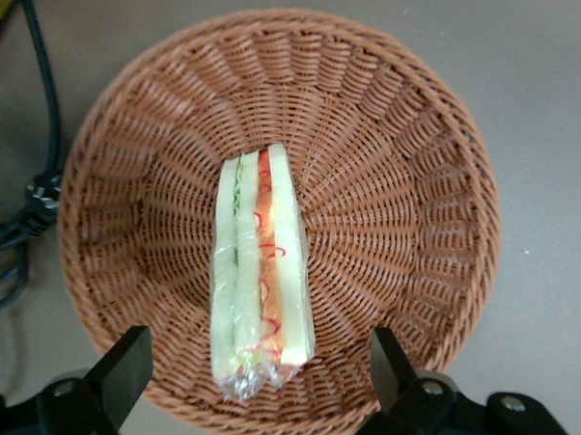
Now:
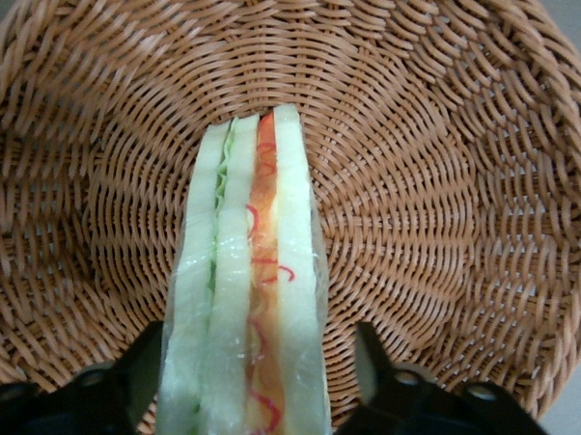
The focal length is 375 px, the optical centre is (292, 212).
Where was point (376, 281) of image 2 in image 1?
[348, 260]
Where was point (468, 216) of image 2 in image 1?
[412, 211]
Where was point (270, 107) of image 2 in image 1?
[266, 145]
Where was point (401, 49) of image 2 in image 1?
[354, 98]
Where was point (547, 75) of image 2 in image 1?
[443, 116]
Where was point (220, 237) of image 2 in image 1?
[239, 233]
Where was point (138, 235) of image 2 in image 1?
[179, 239]
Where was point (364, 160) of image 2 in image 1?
[333, 177]
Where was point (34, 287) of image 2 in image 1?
[112, 278]
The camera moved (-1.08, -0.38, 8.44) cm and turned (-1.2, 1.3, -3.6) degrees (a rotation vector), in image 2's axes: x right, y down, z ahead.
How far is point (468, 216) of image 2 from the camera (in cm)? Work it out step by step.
Match in image 1: (412, 211)
Lens distortion: small
Without the rotation = (412, 211) rotated by (1.2, -1.3, 3.6) degrees = (403, 210)
Shift in x = 403 - 468 = -65 px
Pixels from centre = 403 - 292 = 111 px
Depth = (focal length * move right - pixels from centre * move ahead) / shift = (375 * (-1.08) - 111 * 8.44) / (-65) = (-405 - 936.84) / (-65) = -1341.84 / (-65) = 20.6 cm
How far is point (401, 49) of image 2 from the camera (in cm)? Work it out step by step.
Match in image 1: (354, 98)
Lens distortion: small
Without the rotation = (354, 98) rotated by (1.2, -1.3, 3.6) degrees = (353, 94)
Shift in x = 353 - 401 = -48 px
Pixels from centre = 353 - 292 = 61 px
Depth = (focal length * move right - pixels from centre * move ahead) / shift = (375 * (-1.08) - 61 * 8.44) / (-48) = (-405 - 514.84) / (-48) = -919.84 / (-48) = 19.2 cm
